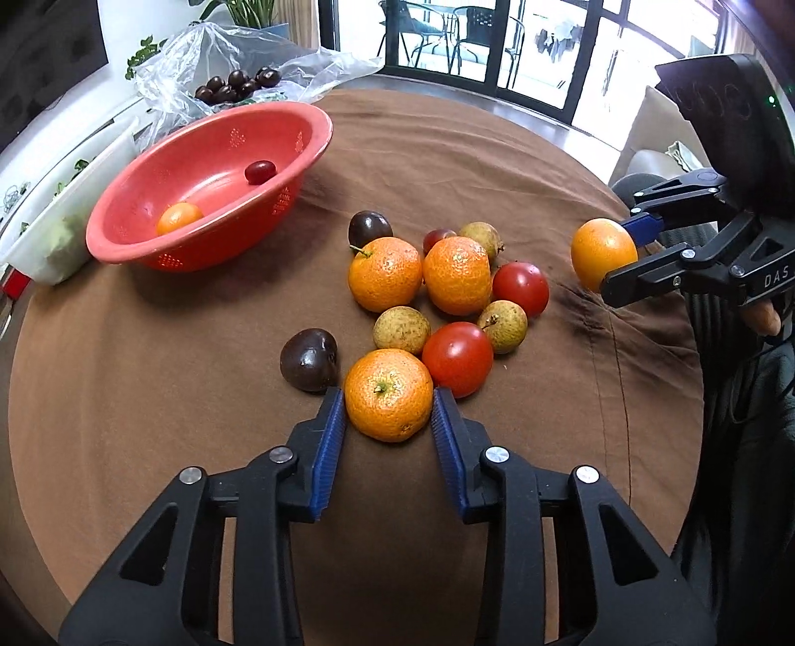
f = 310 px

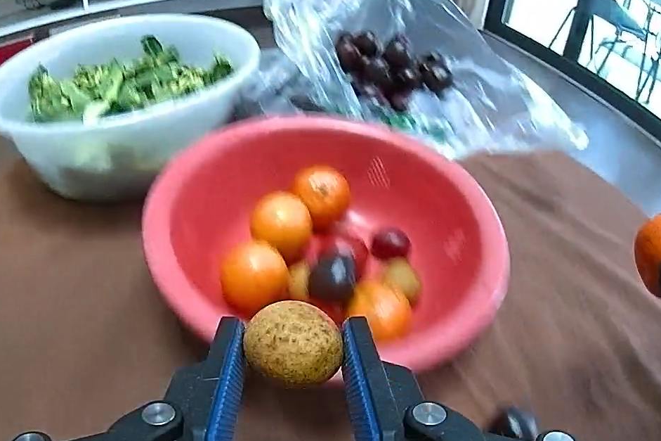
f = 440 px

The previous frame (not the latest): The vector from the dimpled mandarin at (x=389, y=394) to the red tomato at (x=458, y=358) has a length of 0.033 m.
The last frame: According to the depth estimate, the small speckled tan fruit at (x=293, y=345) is 0.107 m from the camera.
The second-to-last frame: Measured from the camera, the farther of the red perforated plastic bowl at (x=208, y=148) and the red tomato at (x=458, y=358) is the red perforated plastic bowl.
